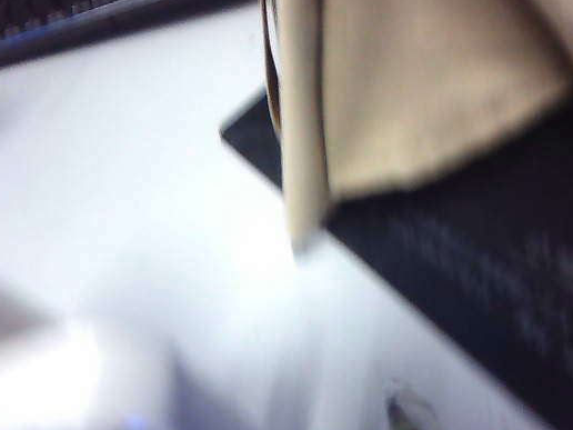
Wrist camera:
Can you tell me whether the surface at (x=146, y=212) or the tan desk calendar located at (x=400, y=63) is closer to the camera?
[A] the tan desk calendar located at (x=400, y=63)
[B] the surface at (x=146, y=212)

[A]

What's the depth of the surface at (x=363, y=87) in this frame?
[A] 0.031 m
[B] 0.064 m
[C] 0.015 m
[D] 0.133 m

[D]

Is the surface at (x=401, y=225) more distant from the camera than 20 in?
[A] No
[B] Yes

[A]

